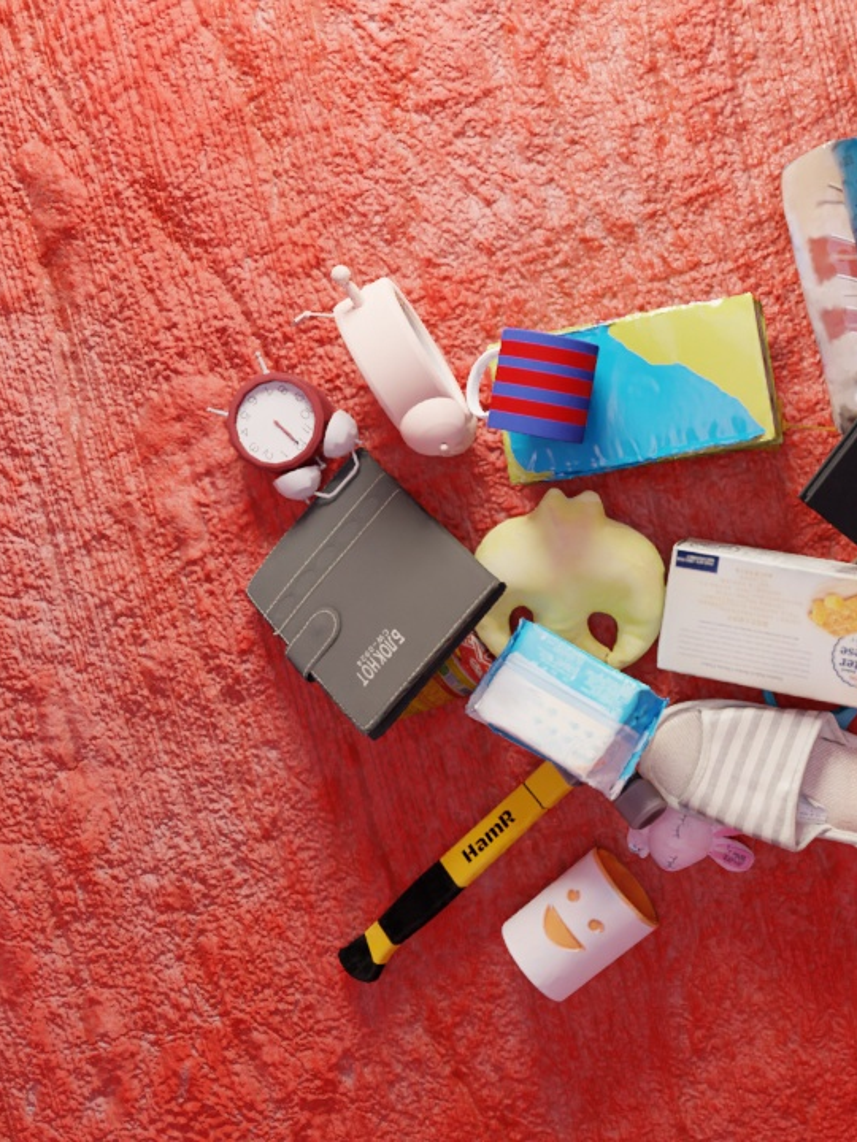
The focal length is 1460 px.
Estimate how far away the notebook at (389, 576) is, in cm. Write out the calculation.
Edges: (293, 524), (443, 663)
Actual size ≈ 16.5 cm
Size in the image = √((443 − 293)² + (663 − 524)²) = 205 px
Distance = focal length × actual size ÷ size in the image = 1460 × 16.5 ÷ 205 = 117.5 cm
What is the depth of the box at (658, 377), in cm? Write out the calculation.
Edges: (501, 435), (774, 388)
Actual size ≈ 22.2 cm
Size in the image = √((774 − 501)² + (435 − 388)²) = 277 px
Distance = focal length × actual size ÷ size in the image = 1460 × 22.2 ÷ 277 = 117.0 cm
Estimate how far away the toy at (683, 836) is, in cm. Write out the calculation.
Edges: (629, 849), (751, 849)
Actual size ≈ 10.2 cm
Size in the image = 751 − 629 = 122 px
Distance = focal length × actual size ÷ size in the image = 1460 × 10.2 ÷ 122 = 122.1 cm
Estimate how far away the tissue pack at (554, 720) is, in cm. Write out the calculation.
Edges: (492, 663), (643, 750)
Actual size ≈ 13.7 cm
Size in the image = √((643 − 492)² + (750 − 663)²) = 174 px
Distance = focal length × actual size ÷ size in the image = 1460 × 13.7 ÷ 174 = 115.0 cm
